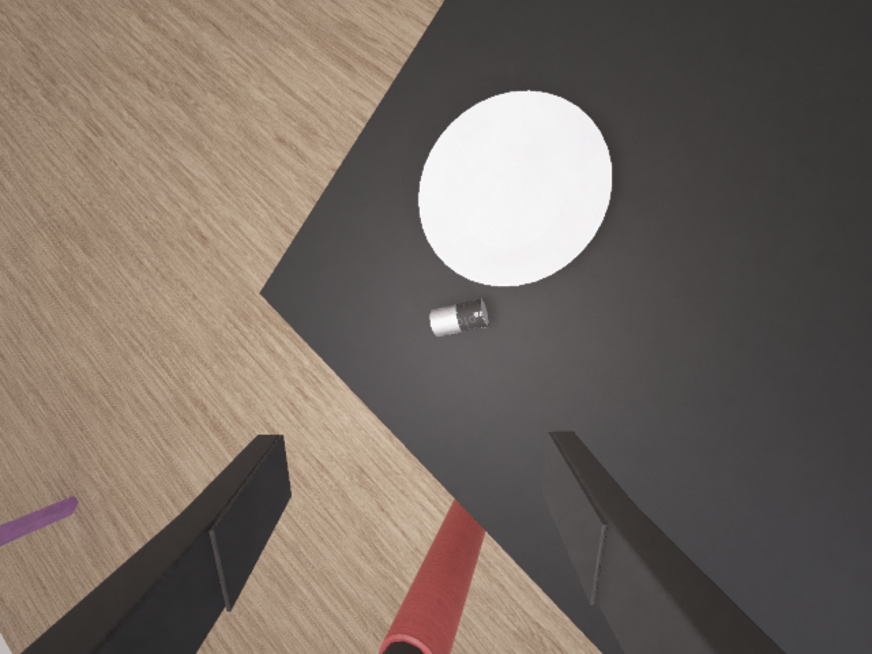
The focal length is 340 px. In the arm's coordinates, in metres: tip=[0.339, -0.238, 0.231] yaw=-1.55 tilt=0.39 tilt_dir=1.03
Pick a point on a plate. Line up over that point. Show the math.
Plate: at (515, 188)
Going straight down, the gripper lands at: (518, 344)
Gap right in the picture ≈ -0.002 m
Gap up in the picture ≈ 0.175 m
Picture right, in the arm's axes = (cos(yaw), sin(yaw)) = (cos(-1.55), sin(-1.55)) = (0.021, -1.000)
Picture up, in the arm's axes = (-sin(yaw), cos(yaw)) = (1.000, 0.021)
Move = gap right · picture right + gap up · picture up = -0.002 · (0.021, -1.000) + 0.175 · (1.000, 0.021) = (0.175, 0.006) m
New position = tip + move = (0.339, -0.238) + (0.175, 0.006) = (0.514, -0.232) m
Distance to move = √(0.175² + 0.006²) = 0.175 m
Lined up before the move (within 0.02 m)? 0.175 ≥ 0.02, so no
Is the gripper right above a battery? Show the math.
Battery: at (459, 318)
Going straight down, the gripper lands at: (518, 344)
Gap right in the picture ≈ -0.060 m
Gap up in the picture ≈ 0.031 m
Picture right, in the arm's axes = (cos(yaw), sin(yaw)) = (cos(-1.55), sin(-1.55)) = (0.021, -1.000)
Picture up, in the arm's axes = (-sin(yaw), cos(yaw)) = (1.000, 0.021)
Move = gap right · picture right + gap up · picture up = -0.060 · (0.021, -1.000) + 0.031 · (1.000, 0.021) = (0.030, 0.061) m
New position = tip + move = (0.339, -0.238) + (0.030, 0.061) = (0.369, -0.177) m
Distance to move = √(0.030² + 0.061²) = 0.068 m
Lined up (within 0.02 m)? 0.068 ≥ 0.02, so no
